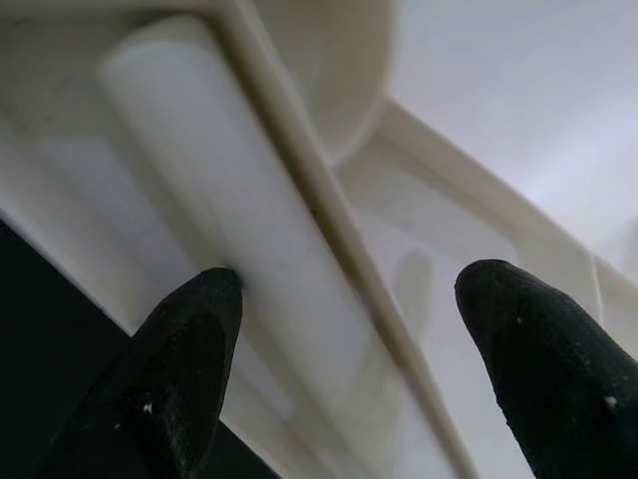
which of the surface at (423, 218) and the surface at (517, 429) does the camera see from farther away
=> surface at (423, 218)
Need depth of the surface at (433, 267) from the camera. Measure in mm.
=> 145
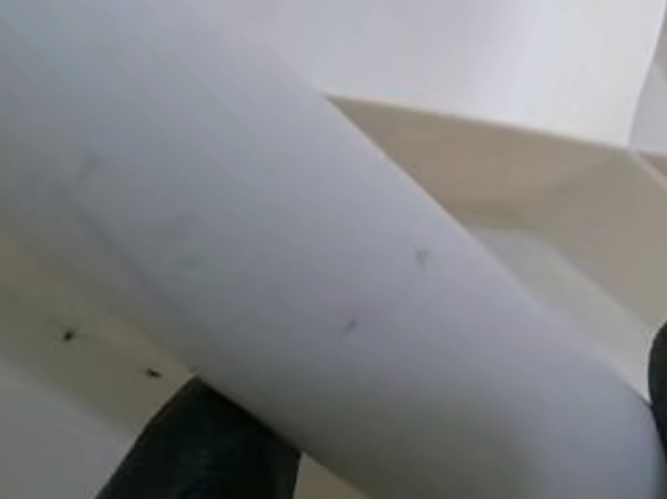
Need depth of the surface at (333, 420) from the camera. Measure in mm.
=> 73
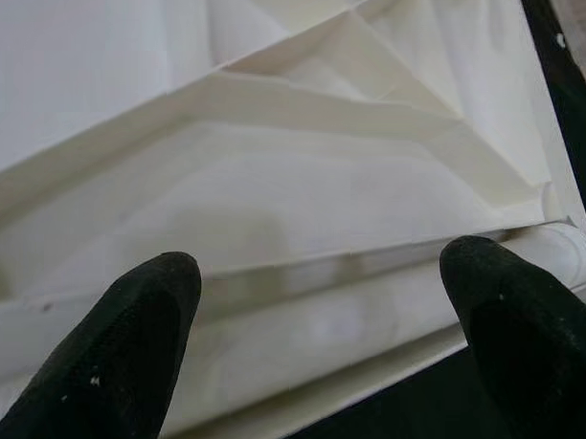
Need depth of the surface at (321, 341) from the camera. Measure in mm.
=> 150
